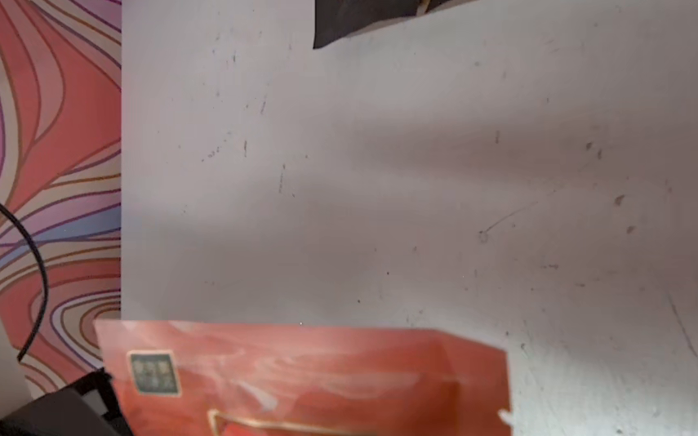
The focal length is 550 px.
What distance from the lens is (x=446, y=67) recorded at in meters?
0.243

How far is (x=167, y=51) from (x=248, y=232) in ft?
0.742

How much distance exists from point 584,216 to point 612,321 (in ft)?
0.111

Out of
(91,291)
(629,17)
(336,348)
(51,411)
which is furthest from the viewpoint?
(91,291)

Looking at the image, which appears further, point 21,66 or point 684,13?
point 21,66

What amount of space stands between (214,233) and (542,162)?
298mm

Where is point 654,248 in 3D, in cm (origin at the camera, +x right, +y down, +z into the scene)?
(9.3, 0.9, 16.7)

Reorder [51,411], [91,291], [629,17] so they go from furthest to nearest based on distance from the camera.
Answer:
[91,291] > [629,17] > [51,411]

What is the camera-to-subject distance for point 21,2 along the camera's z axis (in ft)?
2.084

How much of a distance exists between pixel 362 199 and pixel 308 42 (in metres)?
0.103

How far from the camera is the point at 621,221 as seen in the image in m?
0.176

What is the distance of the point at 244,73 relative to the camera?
1.303ft

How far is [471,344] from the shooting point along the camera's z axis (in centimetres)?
8.3

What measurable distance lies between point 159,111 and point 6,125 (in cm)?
22.3

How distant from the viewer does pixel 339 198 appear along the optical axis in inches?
11.89

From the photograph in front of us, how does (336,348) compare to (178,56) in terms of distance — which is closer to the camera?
(336,348)

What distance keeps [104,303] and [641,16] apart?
680 millimetres

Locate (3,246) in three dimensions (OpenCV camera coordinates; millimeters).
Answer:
(-398, 33, 633)

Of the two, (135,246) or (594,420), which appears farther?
(135,246)

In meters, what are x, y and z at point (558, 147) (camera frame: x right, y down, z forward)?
(0.074, -0.022, 0.196)

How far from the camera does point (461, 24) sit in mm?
236

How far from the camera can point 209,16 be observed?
447mm

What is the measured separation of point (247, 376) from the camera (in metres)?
0.100
